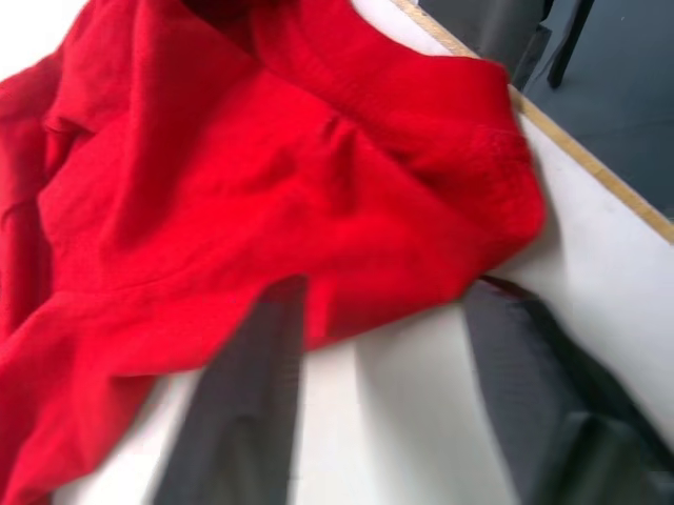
Query: How far away does the point at (388, 480) sit from the point where this was shot?
Result: Roughly 3.9 inches.
Query: Please tell me whether the point at (424, 285) or the point at (290, 122) is farther from the camera.
Result: The point at (290, 122) lies farther out.
Query: distance camera the point at (635, 281)
Result: Looks like 3.6 inches.
Query: Using depth, how far is the point at (145, 265) from the point at (290, 449)?
Result: roughly 3.7 inches
